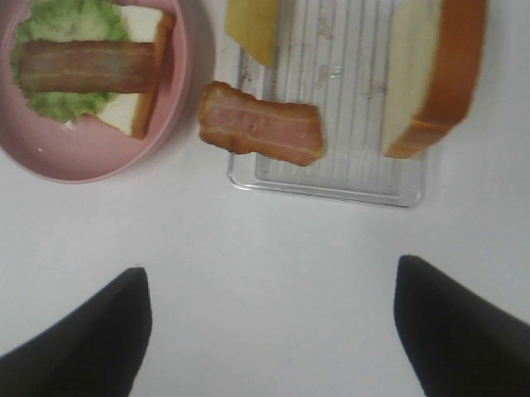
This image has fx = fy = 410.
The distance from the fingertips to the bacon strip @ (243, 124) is 7.2 inches.
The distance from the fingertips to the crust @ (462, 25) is 5.6 inches.
